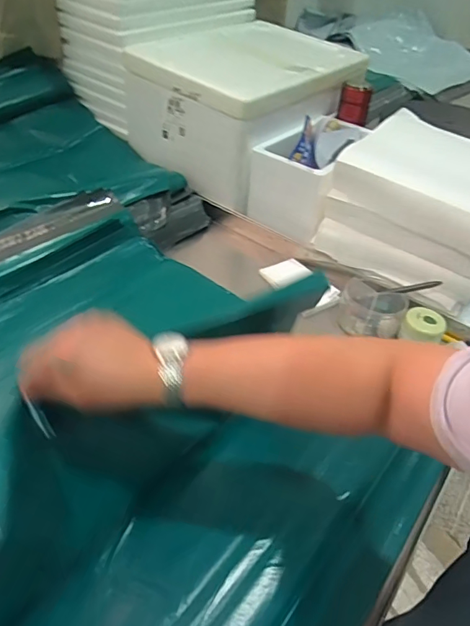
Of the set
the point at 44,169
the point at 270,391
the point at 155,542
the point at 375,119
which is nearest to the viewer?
the point at 270,391

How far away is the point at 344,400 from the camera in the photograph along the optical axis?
371 mm

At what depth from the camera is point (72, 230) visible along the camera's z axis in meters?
0.729

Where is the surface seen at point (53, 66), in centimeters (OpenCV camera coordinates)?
(-40.9, -55.7, 103.3)

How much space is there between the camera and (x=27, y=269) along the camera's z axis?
2.229 feet

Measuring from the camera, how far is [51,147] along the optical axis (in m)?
1.003

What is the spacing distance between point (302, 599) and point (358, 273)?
49.6 cm

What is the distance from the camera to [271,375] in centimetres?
37.8

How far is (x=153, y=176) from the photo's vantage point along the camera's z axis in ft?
2.835

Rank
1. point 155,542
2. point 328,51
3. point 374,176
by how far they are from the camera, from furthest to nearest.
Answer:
point 328,51
point 374,176
point 155,542

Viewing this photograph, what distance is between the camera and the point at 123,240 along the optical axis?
2.486ft

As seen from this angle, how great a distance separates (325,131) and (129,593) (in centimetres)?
82.6

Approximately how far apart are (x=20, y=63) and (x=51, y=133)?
15.5 centimetres

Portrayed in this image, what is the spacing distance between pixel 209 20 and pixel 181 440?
0.888m

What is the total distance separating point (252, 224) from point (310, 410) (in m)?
0.563

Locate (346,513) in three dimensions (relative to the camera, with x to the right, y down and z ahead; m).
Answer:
(0.124, 0.222, 0.508)

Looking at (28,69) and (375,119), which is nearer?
(28,69)

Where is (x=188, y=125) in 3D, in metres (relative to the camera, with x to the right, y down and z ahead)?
(-0.087, -0.354, 0.864)

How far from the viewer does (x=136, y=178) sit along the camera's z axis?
85.0 cm

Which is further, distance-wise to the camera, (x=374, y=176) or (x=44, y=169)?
(x=44, y=169)

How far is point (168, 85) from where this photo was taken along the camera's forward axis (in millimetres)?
846

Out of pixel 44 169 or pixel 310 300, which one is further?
pixel 44 169

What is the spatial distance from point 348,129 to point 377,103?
69.3cm
